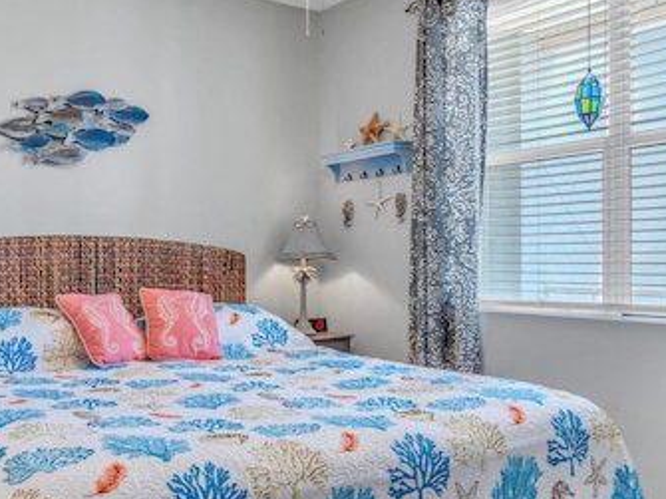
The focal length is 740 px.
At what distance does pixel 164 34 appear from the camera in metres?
3.97

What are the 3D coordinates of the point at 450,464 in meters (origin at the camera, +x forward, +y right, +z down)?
(1.94, 0.29, 0.55)

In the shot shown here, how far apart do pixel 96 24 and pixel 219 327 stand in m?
1.70

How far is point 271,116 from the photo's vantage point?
175 inches

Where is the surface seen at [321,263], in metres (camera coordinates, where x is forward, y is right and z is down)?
(4.64, -0.09, 0.09)

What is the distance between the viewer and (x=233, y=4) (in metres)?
4.29

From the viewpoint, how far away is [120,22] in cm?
379

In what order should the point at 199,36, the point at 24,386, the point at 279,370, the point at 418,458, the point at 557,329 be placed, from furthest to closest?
the point at 199,36
the point at 557,329
the point at 279,370
the point at 24,386
the point at 418,458

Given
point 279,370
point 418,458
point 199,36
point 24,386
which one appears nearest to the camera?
point 418,458

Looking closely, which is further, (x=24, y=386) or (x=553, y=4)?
(x=553, y=4)

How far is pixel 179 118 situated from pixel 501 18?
1.70 meters

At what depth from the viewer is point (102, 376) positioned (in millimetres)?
2639

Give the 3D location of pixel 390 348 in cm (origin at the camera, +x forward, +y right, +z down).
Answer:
(417, 30, 55)

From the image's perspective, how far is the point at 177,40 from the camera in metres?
4.03

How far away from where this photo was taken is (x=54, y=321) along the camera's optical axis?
2.99m

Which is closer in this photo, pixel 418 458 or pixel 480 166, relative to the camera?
pixel 418 458

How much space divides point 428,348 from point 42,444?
8.03 ft

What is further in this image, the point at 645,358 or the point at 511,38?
the point at 511,38

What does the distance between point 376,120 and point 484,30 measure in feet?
2.65

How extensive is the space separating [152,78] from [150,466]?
2.82 metres

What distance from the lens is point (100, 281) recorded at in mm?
3593

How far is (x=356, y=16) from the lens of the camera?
4440 millimetres

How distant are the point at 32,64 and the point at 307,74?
176 cm
